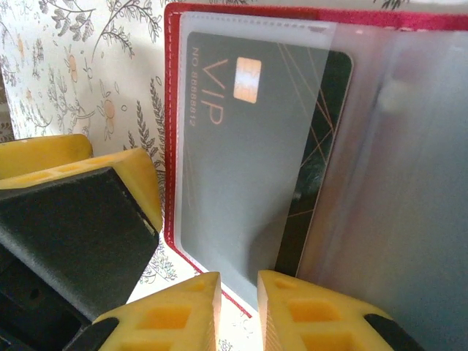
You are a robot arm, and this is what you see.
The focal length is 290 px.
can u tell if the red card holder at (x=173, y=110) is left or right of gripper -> left
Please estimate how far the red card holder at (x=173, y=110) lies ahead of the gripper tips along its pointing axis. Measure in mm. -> 51
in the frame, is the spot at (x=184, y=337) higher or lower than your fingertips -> Lower
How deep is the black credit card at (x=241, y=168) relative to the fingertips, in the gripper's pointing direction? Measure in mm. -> 21
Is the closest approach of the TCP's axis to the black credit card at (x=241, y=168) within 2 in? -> Yes
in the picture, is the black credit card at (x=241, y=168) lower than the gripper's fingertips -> No
